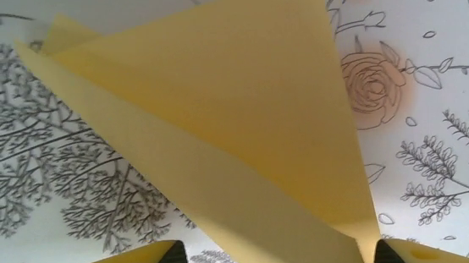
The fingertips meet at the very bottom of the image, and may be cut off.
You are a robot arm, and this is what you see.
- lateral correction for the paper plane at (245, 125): Left.
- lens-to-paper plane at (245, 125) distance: 10.6 cm.
